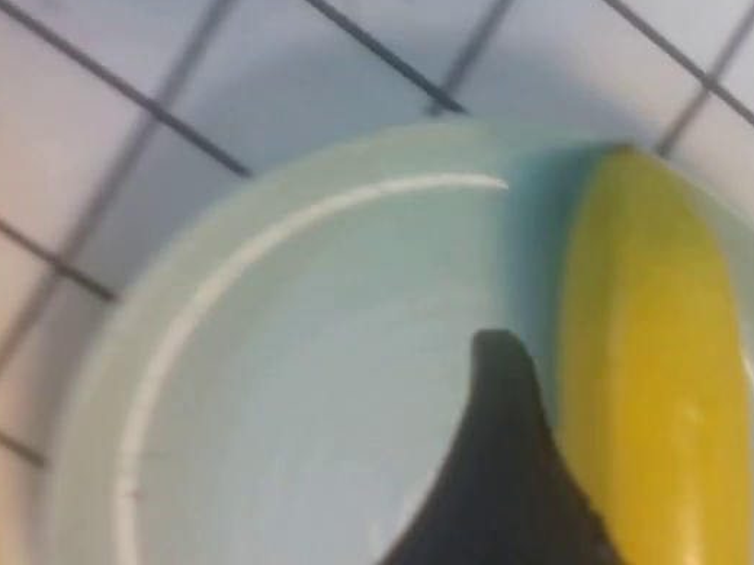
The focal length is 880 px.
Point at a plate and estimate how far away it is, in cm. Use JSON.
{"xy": [269, 398], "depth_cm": 19.4}
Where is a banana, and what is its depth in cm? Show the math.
Position in the image: (653, 420)
Edges: (560, 356), (741, 356)
Size in the image = 741 - 560 = 181 px
Actual size: about 3.5 cm
Distance from the camera = focal length * actual size / size in the image = 880 * 3.5 / 181 = 17.0 cm
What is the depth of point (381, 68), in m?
0.19
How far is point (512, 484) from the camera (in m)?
0.08
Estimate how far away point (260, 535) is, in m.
0.20
